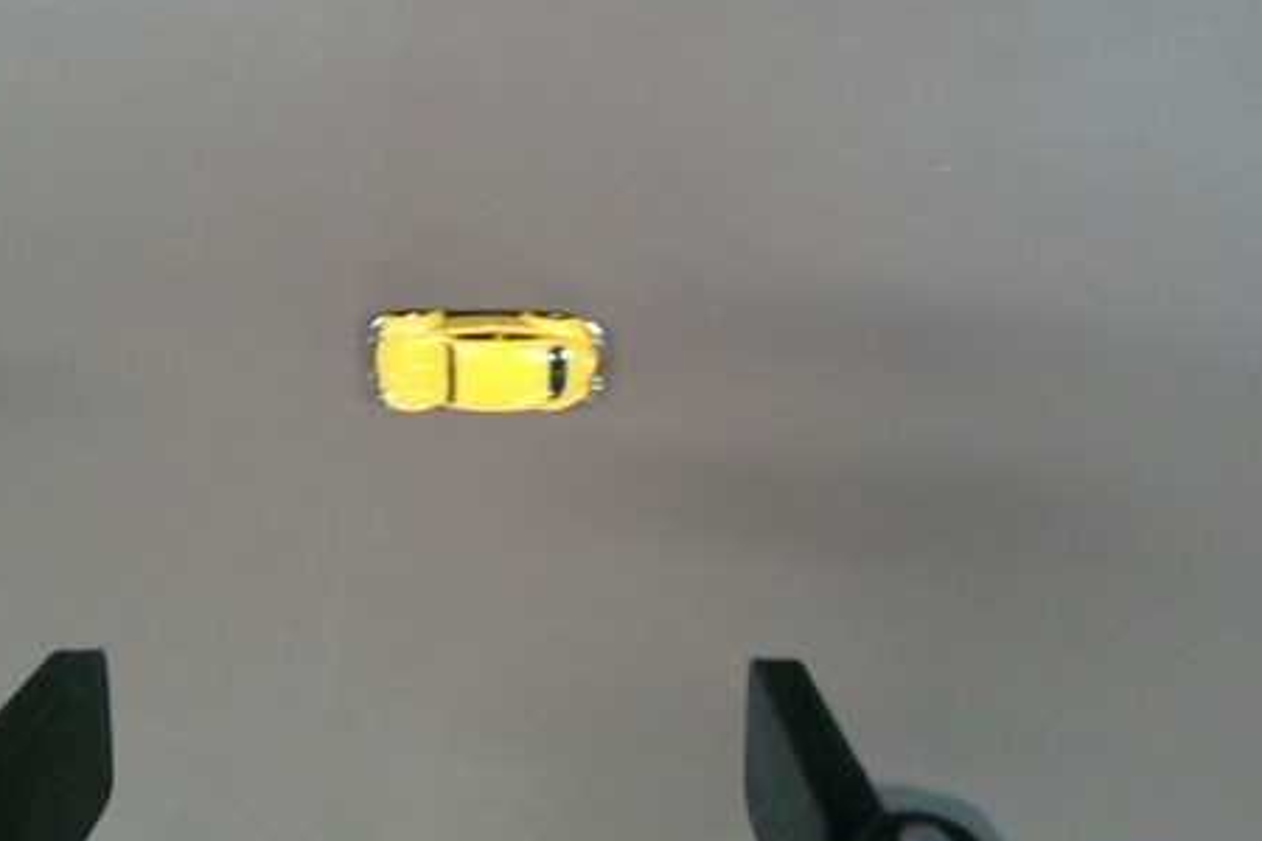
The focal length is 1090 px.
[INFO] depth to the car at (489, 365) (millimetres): 499
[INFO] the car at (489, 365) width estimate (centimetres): 4.8
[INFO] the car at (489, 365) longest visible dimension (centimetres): 11.0
